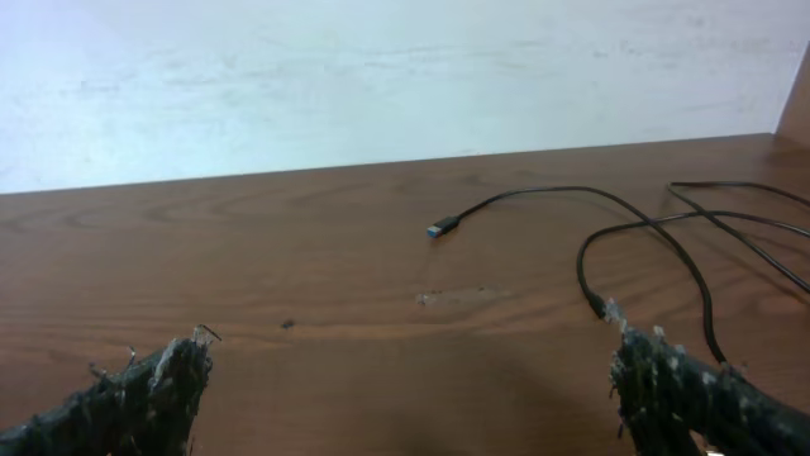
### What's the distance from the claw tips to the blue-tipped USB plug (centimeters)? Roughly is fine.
35

